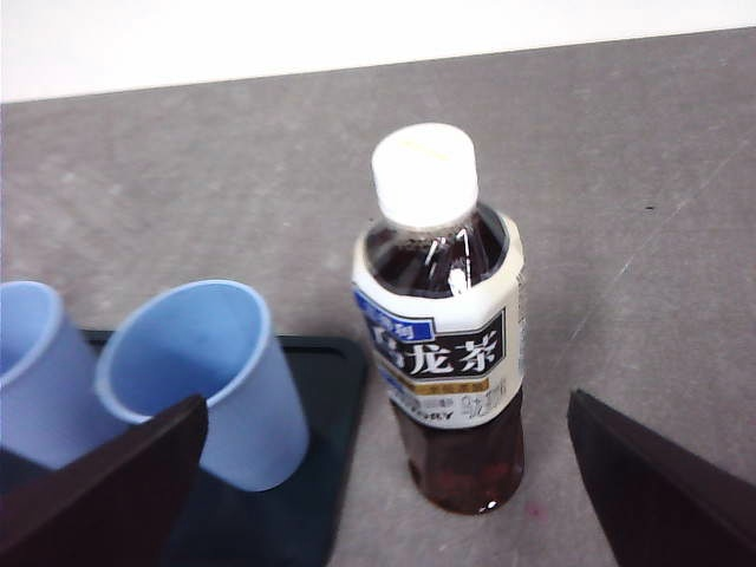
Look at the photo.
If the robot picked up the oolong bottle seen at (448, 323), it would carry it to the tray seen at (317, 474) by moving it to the left in the frame.
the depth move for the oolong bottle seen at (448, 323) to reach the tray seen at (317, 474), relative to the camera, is farther
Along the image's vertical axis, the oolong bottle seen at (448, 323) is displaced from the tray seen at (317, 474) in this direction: up.
